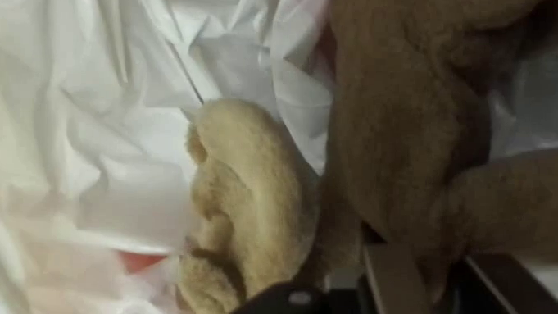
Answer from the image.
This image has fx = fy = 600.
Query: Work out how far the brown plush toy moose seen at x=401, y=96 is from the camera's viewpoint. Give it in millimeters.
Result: 143
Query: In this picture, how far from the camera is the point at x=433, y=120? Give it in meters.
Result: 0.142
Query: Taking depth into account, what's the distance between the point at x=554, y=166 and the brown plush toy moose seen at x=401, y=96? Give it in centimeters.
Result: 3.8
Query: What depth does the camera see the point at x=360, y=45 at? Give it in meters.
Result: 0.148
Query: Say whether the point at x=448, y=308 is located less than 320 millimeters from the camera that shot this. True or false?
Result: True
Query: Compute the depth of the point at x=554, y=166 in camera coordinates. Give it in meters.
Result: 0.134
